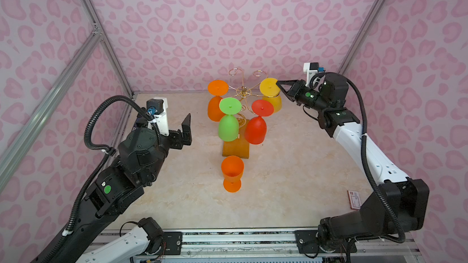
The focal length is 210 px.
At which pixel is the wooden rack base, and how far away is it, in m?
(238, 147), 0.983 m
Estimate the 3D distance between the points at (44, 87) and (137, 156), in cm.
52.4
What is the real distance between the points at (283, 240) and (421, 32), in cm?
86.9
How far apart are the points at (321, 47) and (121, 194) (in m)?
1.062
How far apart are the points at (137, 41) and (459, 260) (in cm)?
139.3
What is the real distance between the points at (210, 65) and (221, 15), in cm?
27.2
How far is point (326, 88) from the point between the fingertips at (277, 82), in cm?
19.2
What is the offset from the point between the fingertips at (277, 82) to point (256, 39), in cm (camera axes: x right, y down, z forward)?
-3.6, -24.2, 25.1
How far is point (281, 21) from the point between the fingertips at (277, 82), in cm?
36.3
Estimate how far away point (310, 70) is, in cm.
70.5
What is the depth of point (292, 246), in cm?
74.4
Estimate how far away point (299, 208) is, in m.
0.829
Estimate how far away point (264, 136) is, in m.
0.808
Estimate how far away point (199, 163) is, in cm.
95.1
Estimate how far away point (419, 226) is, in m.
0.435
